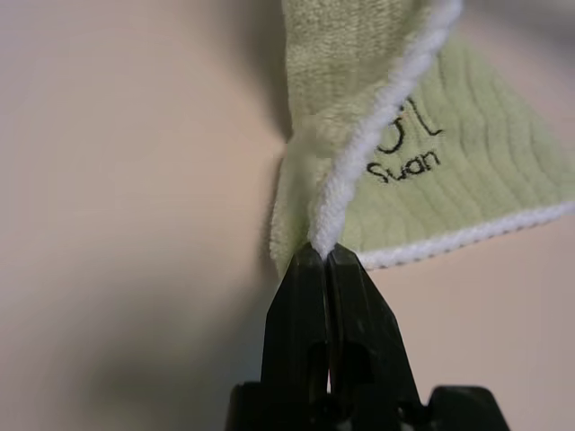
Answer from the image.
depth from camera for pixel [373, 316]

8.3 cm

what depth is pixel [387, 96] at

11.4 cm

What depth does the camera see pixel [199, 361] at?

12.8 cm

Camera-to-pixel [552, 341] range?

15.7 cm

How much farther away does pixel [537, 86] sit than pixel [312, 112]?

11.3 cm

What is the depth value of pixel [297, 152]?

14.1 cm

